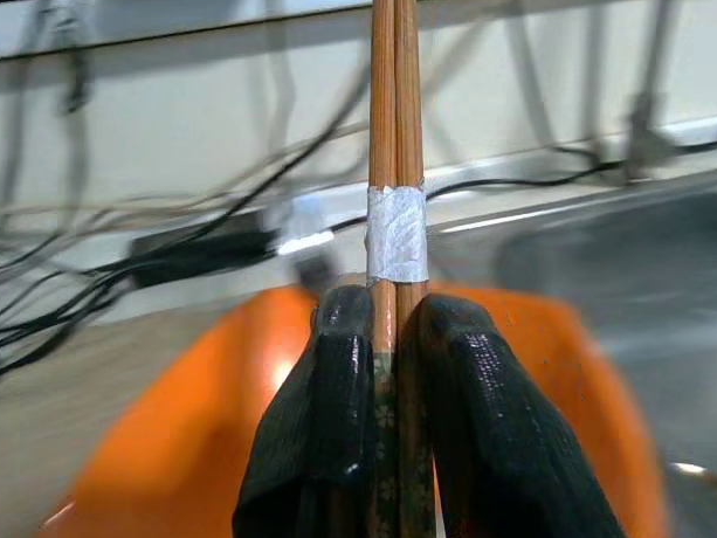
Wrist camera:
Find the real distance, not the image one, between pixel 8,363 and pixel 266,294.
236mm
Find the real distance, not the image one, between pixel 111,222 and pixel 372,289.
449mm
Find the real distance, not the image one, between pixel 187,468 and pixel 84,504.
39mm
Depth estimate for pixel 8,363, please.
354mm
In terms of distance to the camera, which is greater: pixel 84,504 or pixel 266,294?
pixel 266,294
